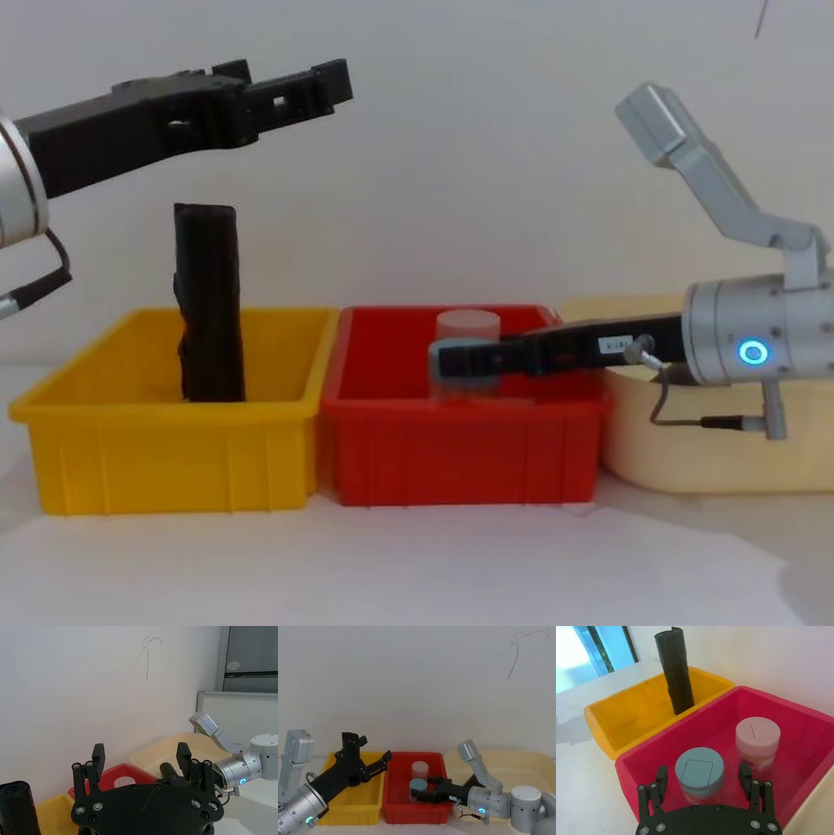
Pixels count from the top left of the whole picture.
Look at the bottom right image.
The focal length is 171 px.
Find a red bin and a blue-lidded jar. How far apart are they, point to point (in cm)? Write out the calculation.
Red bin: at (799, 730), depth ≈ 24.5 cm
Blue-lidded jar: at (699, 770), depth ≈ 16.7 cm
Difference across the image ≈ 15.1 cm
Depth difference = 24.5 − 16.7 = 7.8 cm
Total distance = √(difference across the image² + depth difference²) = √(15.1² + 7.8²) = 17.0 cm
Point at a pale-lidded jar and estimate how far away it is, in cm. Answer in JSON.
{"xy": [758, 734], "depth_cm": 19.3}
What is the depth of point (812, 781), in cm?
15.2
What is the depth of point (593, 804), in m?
0.25
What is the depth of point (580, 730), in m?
0.38
